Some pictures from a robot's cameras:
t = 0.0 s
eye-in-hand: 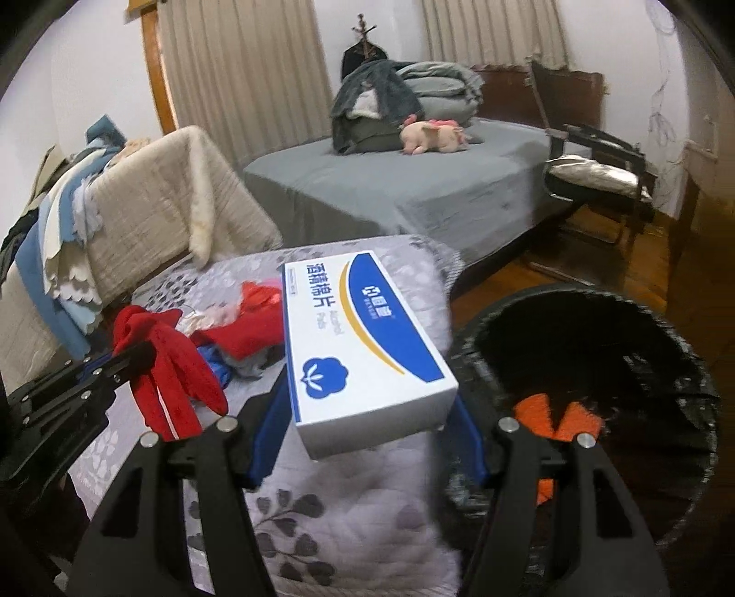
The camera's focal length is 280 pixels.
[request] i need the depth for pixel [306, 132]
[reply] Approximately 231.4 centimetres.
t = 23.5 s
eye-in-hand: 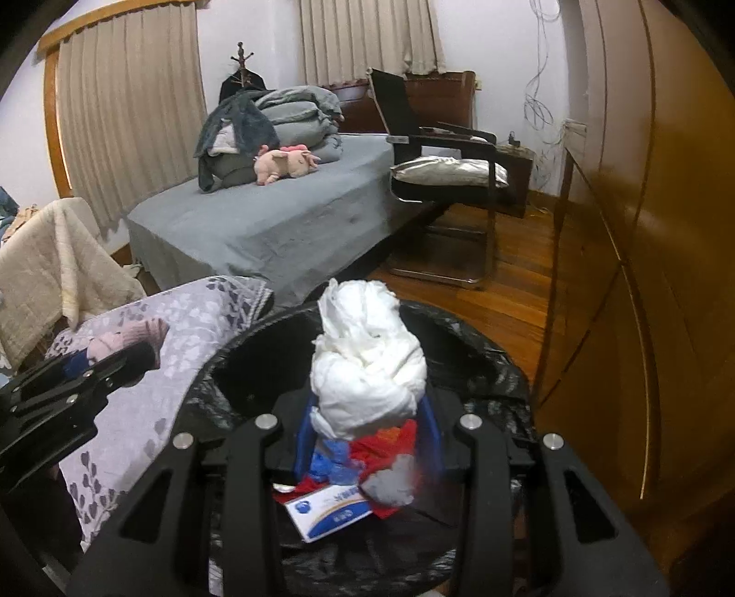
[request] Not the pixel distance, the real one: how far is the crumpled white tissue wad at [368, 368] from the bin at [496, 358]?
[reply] Roughly 20.4 centimetres in a straight line.
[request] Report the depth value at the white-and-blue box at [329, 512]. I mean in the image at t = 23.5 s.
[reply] Close to 24.8 centimetres.
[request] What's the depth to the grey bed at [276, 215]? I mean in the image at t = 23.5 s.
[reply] The depth is 82.3 centimetres.
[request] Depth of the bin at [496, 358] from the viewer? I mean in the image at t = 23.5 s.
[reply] About 25.3 centimetres.
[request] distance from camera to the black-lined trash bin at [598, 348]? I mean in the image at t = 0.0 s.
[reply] About 27.6 centimetres from the camera.
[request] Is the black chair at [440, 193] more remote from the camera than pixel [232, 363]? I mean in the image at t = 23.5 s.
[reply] Yes.
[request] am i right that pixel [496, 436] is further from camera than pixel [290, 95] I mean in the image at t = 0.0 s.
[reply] No.
